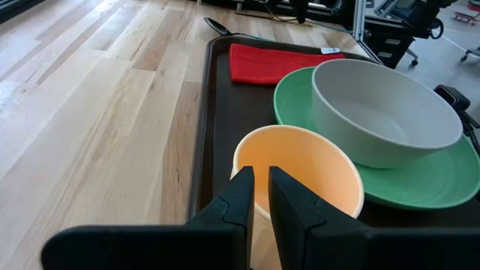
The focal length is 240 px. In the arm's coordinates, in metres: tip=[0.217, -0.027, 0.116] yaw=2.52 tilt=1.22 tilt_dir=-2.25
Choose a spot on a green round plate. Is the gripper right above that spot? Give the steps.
Green round plate: at (436, 183)
Where the gripper would land: (252, 215)
Error right in the image ≈ 0.227 m
Error up in the image ≈ 0.104 m
Image right, in the arm's axes = (cos(yaw), sin(yaw)) = (cos(2.52), sin(2.52)) = (-0.813, 0.582)
Image up, in the arm's axes = (-sin(yaw), cos(yaw)) = (-0.582, -0.813)
Move = error right × image right + error up × image up = 0.227 × (-0.813, 0.582) + 0.104 × (-0.582, -0.813) = (-0.245, 0.048) m
New position = tip + move = (0.217, -0.027) + (-0.245, 0.048) = (-0.028, 0.021) m
Distance to move = √((-0.245)² + 0.048²) = 0.250 m
Lined up (within 0.02 m)? 0.250 ≥ 0.02, so no
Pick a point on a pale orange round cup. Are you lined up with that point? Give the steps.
Pale orange round cup: at (286, 146)
Where the gripper would land: (252, 215)
Error right in the image ≈ 0.030 m
Error up in the image ≈ 0.071 m
Image right, in the arm's axes = (cos(yaw), sin(yaw)) = (cos(2.52), sin(2.52)) = (-0.813, 0.582)
Image up, in the arm's axes = (-sin(yaw), cos(yaw)) = (-0.582, -0.813)
Move = error right × image right + error up × image up = 0.030 × (-0.813, 0.582) + 0.071 × (-0.582, -0.813) = (-0.066, -0.040) m
New position = tip + move = (0.217, -0.027) + (-0.066, -0.040) = (0.151, -0.067) m
Distance to move = √((-0.066)² + (-0.040)²) = 0.077 m
Lined up (within 0.02 m)? 0.077 ≥ 0.02, so no
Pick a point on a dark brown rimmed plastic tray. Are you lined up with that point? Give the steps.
Dark brown rimmed plastic tray: at (235, 103)
Where the gripper would land: (252, 215)
Error right in the image ≈ -0.004 m
Error up in the image ≈ 0.229 m
Image right, in the arm's axes = (cos(yaw), sin(yaw)) = (cos(2.52), sin(2.52)) = (-0.813, 0.582)
Image up, in the arm's axes = (-sin(yaw), cos(yaw)) = (-0.582, -0.813)
Move = error right × image right + error up × image up = -0.004 × (-0.813, 0.582) + 0.229 × (-0.582, -0.813) = (-0.130, -0.189) m
New position = tip + move = (0.217, -0.027) + (-0.130, -0.189) = (0.087, -0.216) m
Distance to move = √((-0.130)² + (-0.189)²) = 0.229 m
Lined up (within 0.02 m)? 0.229 ≥ 0.02, so no
